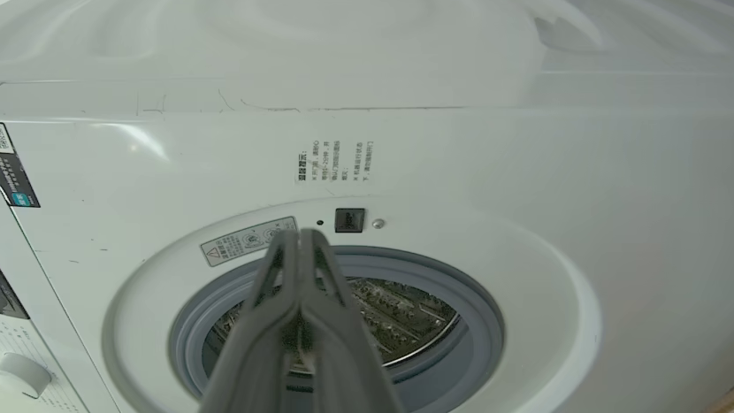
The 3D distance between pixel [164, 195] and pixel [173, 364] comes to 9.6in.
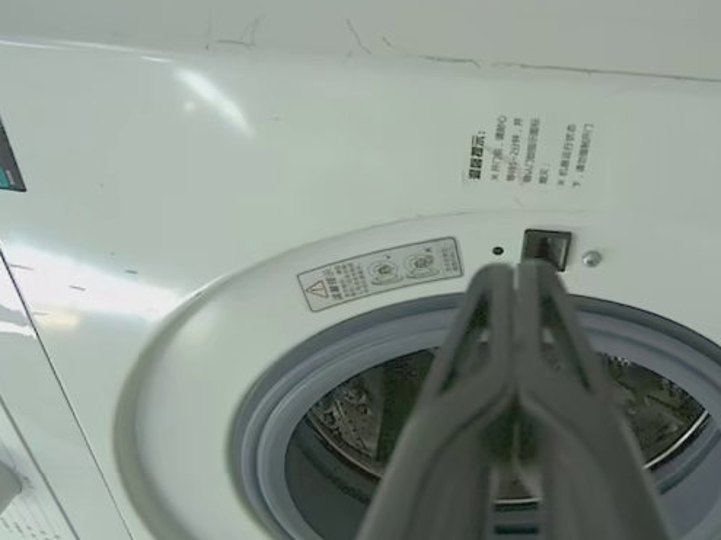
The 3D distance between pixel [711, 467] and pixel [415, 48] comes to 15.1in.
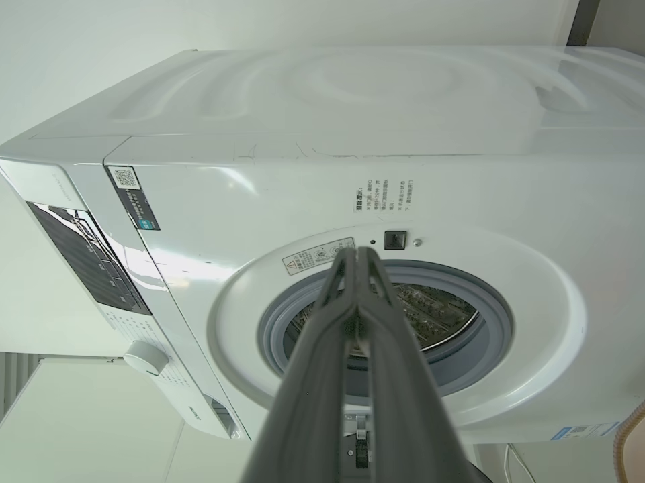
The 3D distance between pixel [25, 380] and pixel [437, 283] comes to 77.2in.
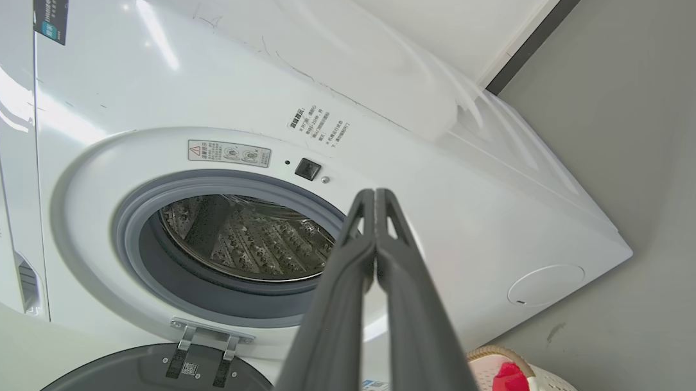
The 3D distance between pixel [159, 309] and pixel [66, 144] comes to 13.3in.
